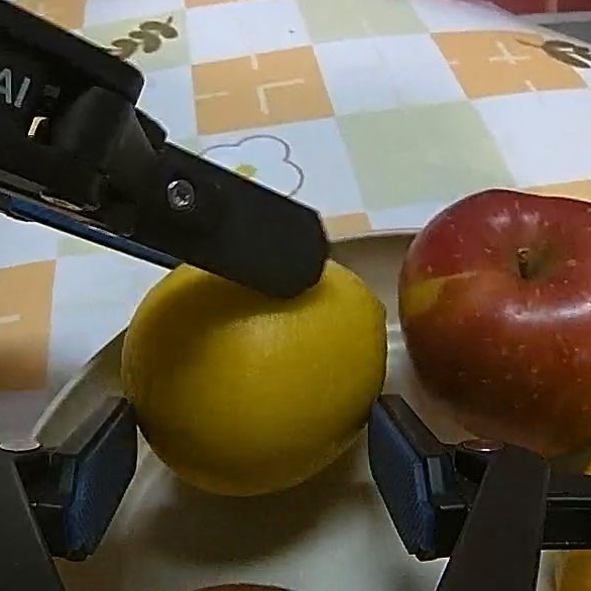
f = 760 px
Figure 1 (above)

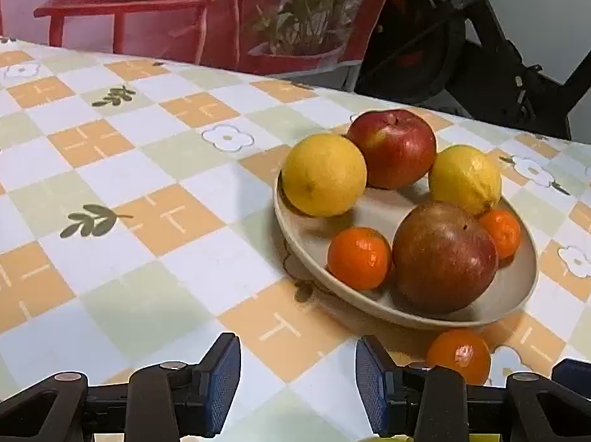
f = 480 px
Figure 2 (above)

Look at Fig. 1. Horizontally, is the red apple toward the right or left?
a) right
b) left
a

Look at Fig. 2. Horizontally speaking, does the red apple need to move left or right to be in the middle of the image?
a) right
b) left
b

